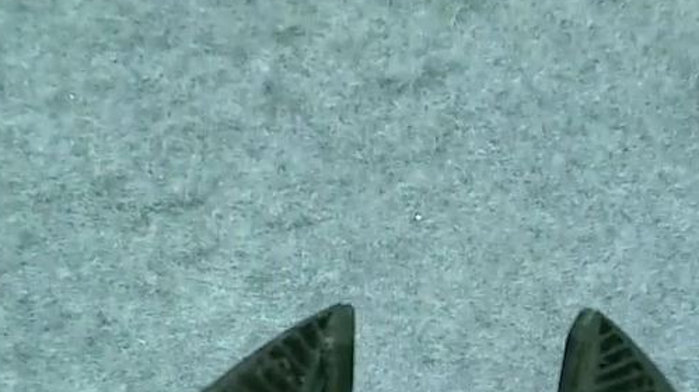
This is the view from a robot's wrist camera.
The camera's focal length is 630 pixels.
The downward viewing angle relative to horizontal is 83 degrees.
